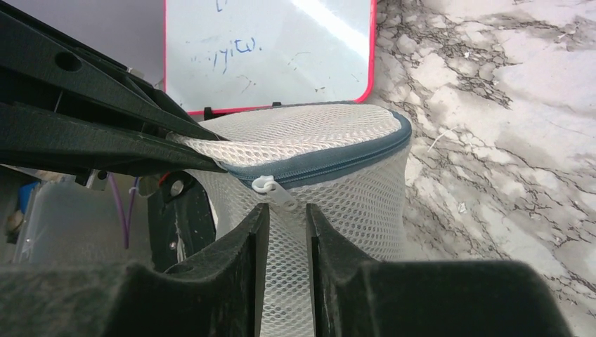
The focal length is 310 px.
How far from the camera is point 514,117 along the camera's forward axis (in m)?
0.300

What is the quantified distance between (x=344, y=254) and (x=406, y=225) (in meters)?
0.246

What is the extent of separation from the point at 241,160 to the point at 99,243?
57.4 centimetres

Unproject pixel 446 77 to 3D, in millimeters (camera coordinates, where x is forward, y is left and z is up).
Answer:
(359, -174, 111)

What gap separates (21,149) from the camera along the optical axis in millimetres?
126

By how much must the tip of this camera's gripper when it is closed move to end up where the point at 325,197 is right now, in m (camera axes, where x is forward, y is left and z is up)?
(-0.001, -0.019, 0.005)

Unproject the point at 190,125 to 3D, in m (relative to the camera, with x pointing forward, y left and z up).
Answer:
(0.151, 0.055, 0.023)

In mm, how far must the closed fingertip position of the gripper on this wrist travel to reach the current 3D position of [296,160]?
26

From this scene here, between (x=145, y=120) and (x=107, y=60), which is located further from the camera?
(x=107, y=60)

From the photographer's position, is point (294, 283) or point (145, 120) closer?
point (145, 120)

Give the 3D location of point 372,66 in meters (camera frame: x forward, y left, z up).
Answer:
(0.360, -0.085, 0.124)

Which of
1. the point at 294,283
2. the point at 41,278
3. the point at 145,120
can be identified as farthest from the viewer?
the point at 294,283

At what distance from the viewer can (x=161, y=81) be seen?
29.72 inches

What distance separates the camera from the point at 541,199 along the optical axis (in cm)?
25.9

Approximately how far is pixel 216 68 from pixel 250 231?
1.502 feet

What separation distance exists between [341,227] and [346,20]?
1.001 feet

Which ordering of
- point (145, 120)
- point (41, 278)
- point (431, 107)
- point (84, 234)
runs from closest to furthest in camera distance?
1. point (41, 278)
2. point (145, 120)
3. point (431, 107)
4. point (84, 234)

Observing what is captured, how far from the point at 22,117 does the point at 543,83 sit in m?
0.404

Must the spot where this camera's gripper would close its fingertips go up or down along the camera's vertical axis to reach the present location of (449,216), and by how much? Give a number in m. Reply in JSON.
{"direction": "down", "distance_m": 0.026}

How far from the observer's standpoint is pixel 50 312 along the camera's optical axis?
0.031 metres

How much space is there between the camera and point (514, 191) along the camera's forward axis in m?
0.272

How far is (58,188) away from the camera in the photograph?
30.60 inches

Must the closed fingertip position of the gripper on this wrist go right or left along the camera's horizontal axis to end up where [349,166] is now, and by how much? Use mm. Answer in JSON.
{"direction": "right", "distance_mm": 31}

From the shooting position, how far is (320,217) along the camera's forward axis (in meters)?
0.120

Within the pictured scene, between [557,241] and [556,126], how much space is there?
109 mm

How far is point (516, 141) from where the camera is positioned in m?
0.290

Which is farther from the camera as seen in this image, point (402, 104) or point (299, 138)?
point (402, 104)
